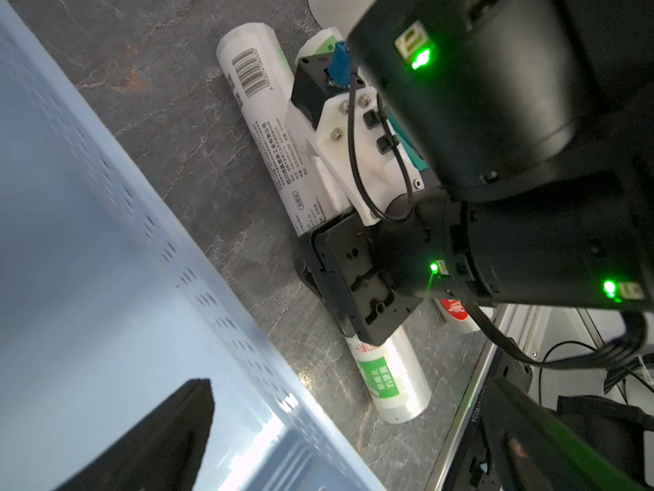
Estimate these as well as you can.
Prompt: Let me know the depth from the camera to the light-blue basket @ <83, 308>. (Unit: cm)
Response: 16.5 cm

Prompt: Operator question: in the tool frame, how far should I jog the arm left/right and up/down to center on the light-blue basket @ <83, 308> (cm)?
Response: left by 14.7 cm, down by 2.3 cm

